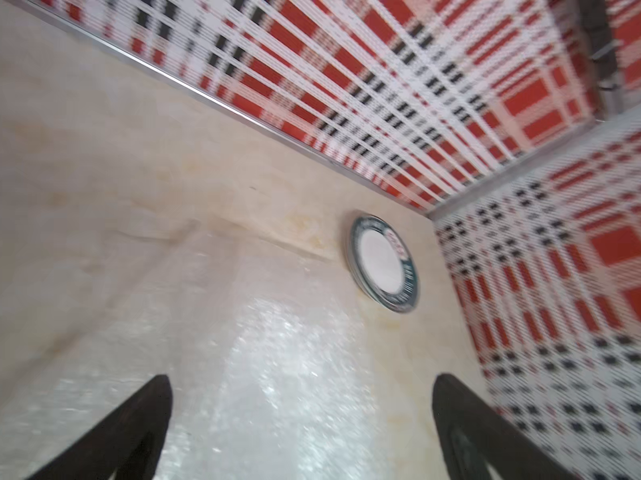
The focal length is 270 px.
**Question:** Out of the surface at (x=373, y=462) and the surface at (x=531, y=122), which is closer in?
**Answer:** the surface at (x=373, y=462)

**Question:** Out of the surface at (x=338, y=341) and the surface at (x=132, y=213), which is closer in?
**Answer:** the surface at (x=132, y=213)

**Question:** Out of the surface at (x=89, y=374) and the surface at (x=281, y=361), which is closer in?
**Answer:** the surface at (x=89, y=374)

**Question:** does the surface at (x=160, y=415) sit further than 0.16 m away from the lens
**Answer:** nope

